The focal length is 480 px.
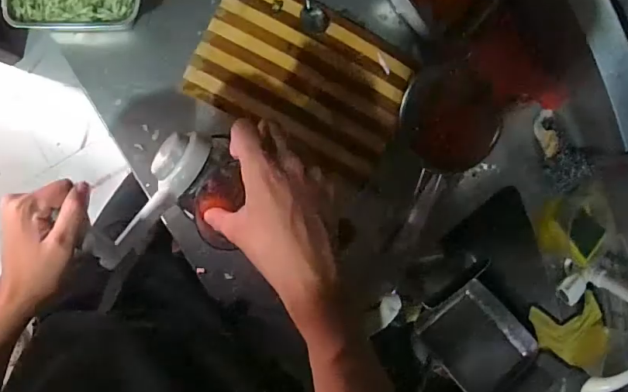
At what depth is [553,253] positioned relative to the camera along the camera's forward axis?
2.743 feet

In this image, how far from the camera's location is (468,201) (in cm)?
76.6

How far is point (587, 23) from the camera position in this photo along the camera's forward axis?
24.40 inches

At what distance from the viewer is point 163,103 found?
619mm

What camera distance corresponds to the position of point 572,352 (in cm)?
91.4

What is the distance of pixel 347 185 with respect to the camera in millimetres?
697

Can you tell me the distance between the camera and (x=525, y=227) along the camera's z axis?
1000 mm

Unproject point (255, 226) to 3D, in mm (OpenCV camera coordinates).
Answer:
(-45, 23, 369)

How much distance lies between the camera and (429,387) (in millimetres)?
969

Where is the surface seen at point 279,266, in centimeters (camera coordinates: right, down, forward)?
(-2.5, 5.3, 35.6)

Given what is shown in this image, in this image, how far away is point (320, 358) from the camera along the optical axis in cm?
37.0
